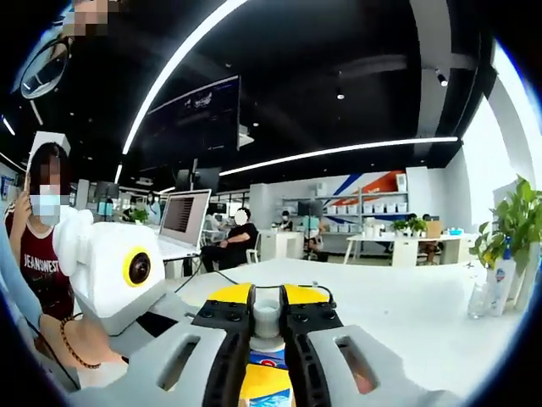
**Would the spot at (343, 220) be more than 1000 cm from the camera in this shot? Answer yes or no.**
no

